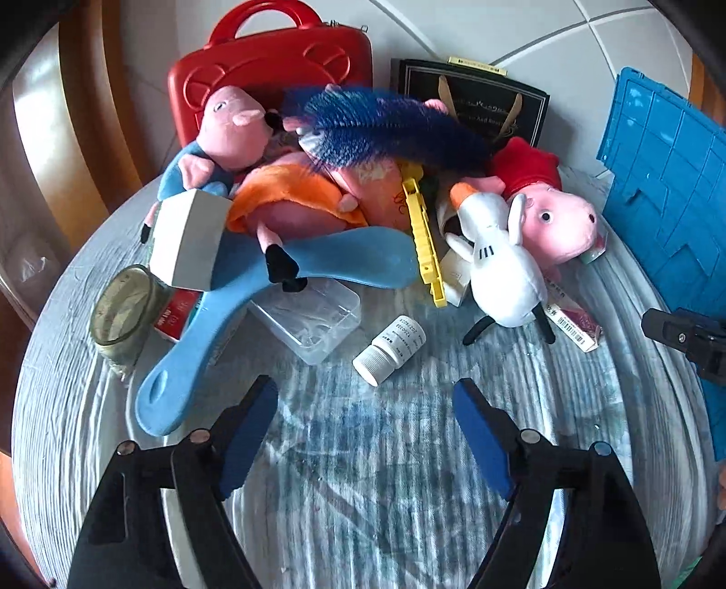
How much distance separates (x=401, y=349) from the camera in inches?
7.30

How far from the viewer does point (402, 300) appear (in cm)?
23.8

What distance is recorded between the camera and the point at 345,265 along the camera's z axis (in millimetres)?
207

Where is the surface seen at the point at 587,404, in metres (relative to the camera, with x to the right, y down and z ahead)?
(0.198, 0.086, 0.173)

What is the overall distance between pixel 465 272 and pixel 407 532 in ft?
0.658

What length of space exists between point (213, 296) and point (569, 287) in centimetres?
35.5

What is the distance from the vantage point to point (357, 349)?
0.210 metres

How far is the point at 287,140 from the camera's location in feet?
0.942

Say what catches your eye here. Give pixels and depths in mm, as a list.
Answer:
- pale streaked round table (363, 476): 154 mm
- small white ribbed-cap plastic bottle (390, 349): 184 mm

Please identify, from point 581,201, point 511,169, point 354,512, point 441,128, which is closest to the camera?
point 354,512

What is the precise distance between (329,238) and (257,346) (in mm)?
103

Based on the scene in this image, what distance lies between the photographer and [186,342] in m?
0.178

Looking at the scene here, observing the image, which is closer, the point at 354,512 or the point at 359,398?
the point at 354,512

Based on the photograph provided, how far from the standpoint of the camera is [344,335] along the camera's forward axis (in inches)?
8.28

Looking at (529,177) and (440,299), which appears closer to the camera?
(440,299)

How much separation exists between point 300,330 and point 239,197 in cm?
12.8

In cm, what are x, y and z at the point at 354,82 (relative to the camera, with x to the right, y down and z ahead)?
(-1.1, -30.0, 28.4)

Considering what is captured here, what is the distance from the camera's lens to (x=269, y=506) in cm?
13.8
